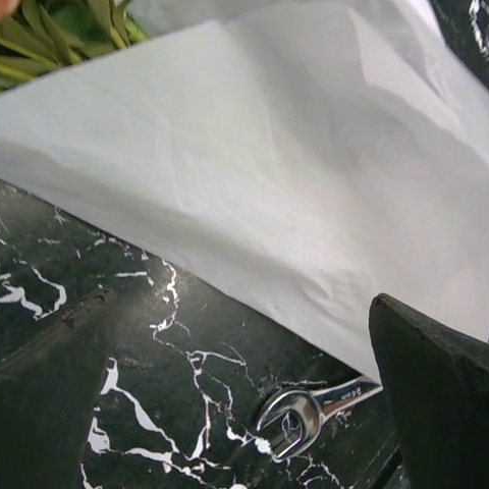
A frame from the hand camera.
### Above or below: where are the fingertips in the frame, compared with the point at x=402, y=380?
Above.

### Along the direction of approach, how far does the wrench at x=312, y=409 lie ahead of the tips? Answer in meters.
0.028 meters.

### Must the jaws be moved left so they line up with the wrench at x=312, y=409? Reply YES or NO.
NO.

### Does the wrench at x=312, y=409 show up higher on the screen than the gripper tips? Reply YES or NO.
NO.

